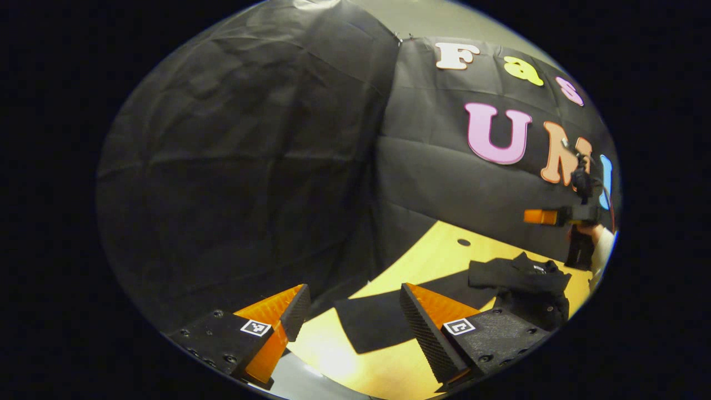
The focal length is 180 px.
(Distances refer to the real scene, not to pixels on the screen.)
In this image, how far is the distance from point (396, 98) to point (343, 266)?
101.1 centimetres

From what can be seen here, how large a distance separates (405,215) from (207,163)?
79.5cm

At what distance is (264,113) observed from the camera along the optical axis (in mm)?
306

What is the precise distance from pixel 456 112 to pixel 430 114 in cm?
13.0

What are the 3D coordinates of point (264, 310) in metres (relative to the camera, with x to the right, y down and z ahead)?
(-0.057, 0.078, 0.080)

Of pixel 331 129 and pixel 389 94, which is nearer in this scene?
pixel 331 129

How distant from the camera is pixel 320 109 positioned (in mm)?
437

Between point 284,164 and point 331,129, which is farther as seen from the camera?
point 331,129

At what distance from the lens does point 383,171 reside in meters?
0.864

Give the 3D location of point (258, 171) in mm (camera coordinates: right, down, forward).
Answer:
(-216, -76, 344)

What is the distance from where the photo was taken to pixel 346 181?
2.063ft

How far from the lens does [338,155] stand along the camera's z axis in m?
0.562

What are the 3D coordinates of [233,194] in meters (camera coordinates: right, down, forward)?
(-0.258, -0.017, 0.307)

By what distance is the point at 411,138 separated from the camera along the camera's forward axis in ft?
2.478

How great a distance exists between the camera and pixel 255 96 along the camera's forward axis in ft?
0.891

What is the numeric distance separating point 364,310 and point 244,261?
32.1cm

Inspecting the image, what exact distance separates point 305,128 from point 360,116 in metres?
0.281

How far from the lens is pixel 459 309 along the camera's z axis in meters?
0.077

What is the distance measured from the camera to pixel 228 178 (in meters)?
0.288

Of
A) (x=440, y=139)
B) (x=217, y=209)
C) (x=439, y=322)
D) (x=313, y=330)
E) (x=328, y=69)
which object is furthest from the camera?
(x=440, y=139)

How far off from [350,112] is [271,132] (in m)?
0.329

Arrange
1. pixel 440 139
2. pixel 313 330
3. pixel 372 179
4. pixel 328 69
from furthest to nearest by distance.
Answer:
pixel 372 179 → pixel 440 139 → pixel 328 69 → pixel 313 330

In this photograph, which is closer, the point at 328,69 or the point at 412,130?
the point at 328,69
